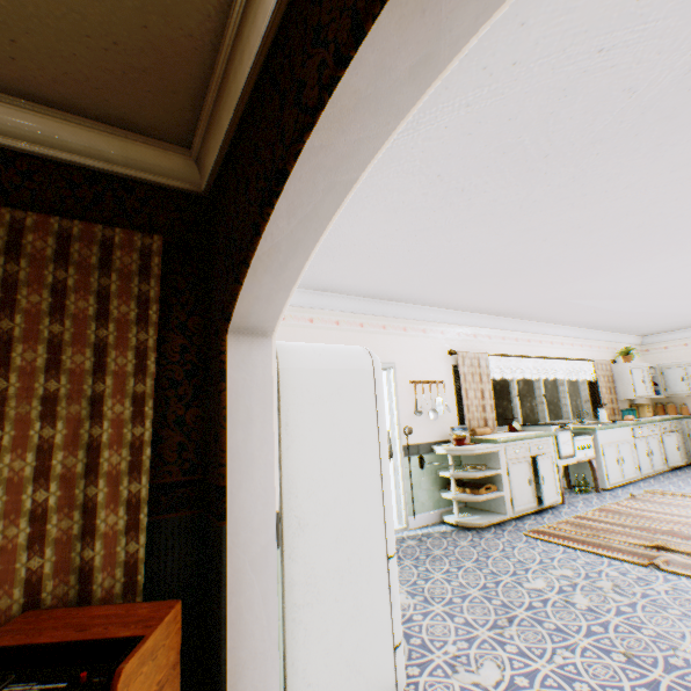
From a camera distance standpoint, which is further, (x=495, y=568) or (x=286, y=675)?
(x=495, y=568)

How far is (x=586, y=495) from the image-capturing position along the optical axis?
6.39 metres

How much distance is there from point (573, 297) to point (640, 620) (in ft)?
14.7

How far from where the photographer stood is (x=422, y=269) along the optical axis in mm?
4362

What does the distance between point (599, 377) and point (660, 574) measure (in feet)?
19.7

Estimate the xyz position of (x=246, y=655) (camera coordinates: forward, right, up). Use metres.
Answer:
(1.67, -0.45, -1.39)

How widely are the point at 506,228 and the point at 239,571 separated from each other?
3418 millimetres

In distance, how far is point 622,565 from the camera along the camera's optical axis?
363 cm

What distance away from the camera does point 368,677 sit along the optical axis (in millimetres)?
2038

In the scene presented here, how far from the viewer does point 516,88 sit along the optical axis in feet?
6.40

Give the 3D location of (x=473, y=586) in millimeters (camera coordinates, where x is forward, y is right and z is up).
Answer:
(3368, 1154, -2172)

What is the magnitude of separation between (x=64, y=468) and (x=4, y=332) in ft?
2.19

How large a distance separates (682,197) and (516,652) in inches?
146

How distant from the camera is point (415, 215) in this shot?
314 cm

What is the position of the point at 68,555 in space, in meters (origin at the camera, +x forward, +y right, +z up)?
(1.63, -1.23, -0.93)

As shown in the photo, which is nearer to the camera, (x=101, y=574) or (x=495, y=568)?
(x=101, y=574)

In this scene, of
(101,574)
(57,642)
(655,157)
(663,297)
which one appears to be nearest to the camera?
(57,642)

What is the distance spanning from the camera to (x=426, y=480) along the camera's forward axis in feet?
17.7

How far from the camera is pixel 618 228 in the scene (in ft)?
11.9

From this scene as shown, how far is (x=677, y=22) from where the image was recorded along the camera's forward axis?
166 cm

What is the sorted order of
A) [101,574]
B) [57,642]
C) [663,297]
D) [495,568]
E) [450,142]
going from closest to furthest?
[57,642] < [101,574] < [450,142] < [495,568] < [663,297]

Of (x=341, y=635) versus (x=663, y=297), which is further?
(x=663, y=297)

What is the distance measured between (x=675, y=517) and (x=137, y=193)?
6.92m
